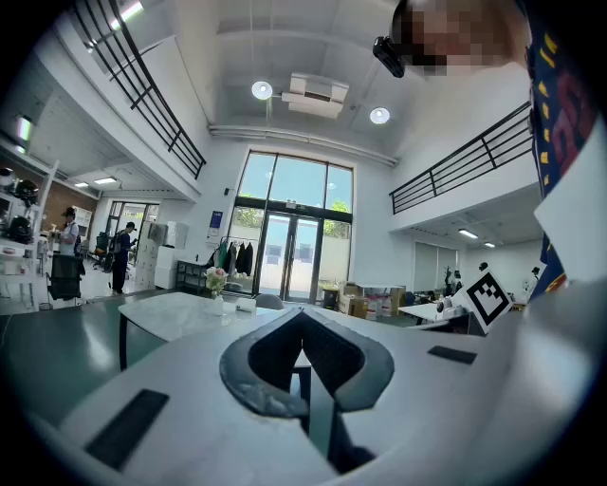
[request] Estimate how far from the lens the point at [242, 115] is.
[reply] I'd say 3.87 m.
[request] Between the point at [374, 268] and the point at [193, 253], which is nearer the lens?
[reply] The point at [193, 253] is the nearer one.
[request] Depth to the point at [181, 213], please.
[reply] Depth: 3.36 m.
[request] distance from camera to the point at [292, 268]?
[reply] Around 3.90 m.
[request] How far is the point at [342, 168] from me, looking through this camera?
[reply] The camera is 4.59 m from the point at [342, 168].
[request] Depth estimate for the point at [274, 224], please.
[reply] 4.02 m.
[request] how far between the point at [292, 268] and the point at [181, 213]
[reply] Somewhere around 3.57 m.
